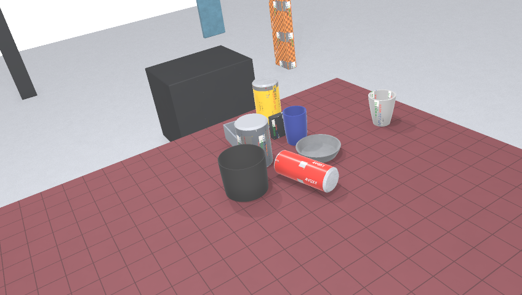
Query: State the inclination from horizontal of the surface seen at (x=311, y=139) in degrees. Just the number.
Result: 65
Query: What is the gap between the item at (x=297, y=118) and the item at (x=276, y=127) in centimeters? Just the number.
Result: 1.3
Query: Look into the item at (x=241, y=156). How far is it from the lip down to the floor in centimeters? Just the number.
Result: 7.6
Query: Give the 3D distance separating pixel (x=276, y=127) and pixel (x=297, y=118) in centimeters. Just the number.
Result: 8.1
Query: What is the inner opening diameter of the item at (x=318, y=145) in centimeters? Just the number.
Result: 9.6
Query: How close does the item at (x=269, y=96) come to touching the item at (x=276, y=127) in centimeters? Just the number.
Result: 3.8
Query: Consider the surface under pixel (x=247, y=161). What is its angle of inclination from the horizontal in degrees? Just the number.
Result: 88
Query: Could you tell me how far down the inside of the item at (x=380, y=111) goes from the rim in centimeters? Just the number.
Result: 7.4
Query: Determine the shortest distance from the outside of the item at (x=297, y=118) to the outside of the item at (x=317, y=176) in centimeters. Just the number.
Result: 8.5
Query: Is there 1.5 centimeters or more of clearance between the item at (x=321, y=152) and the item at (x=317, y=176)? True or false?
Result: true
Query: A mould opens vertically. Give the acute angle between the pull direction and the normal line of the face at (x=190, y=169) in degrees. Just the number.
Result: 0
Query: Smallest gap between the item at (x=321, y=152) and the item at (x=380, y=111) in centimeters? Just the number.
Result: 12.6
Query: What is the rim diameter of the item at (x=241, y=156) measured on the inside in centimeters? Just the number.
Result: 9.4
